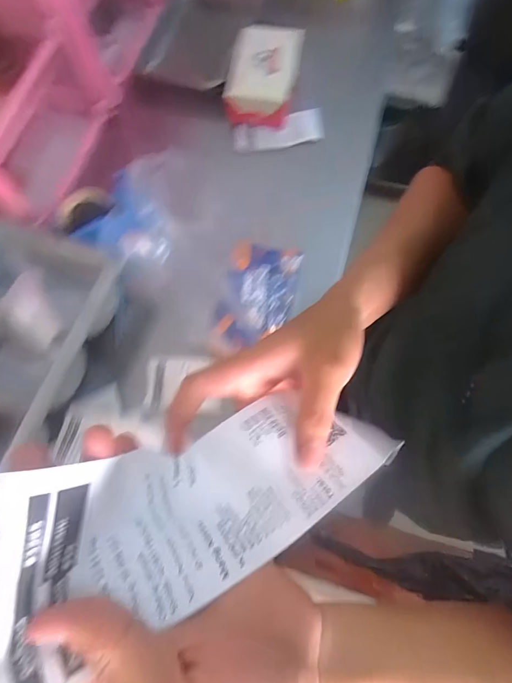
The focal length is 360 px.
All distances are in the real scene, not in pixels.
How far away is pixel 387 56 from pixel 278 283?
735mm

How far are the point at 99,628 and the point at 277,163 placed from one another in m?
0.767

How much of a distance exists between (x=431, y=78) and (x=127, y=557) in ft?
4.675

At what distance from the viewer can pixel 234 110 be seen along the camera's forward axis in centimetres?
68.3

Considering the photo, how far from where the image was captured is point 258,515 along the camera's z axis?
193mm

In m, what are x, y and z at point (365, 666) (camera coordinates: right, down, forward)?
(0.052, 0.154, 0.158)

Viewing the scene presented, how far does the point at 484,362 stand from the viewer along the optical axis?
223 millimetres

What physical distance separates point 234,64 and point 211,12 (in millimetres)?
242

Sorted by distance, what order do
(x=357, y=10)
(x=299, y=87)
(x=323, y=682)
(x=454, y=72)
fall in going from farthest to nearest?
(x=454, y=72)
(x=357, y=10)
(x=299, y=87)
(x=323, y=682)

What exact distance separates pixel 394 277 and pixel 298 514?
193mm

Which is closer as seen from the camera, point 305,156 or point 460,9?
point 305,156

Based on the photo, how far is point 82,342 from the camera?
1.813 feet

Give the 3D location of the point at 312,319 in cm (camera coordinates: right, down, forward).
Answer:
(3.8, -1.4, 23.2)

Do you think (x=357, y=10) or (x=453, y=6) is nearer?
(x=357, y=10)

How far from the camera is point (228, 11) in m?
0.819

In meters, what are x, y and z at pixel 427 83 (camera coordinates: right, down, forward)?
(0.520, -0.773, 1.076)

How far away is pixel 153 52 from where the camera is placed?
0.884 meters

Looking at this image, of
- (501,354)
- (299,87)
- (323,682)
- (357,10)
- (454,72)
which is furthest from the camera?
(454,72)

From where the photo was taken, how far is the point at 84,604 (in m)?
0.125

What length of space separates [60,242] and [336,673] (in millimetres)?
607

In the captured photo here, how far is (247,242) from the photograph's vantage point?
80.2 centimetres

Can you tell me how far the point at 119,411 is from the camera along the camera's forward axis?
555 mm
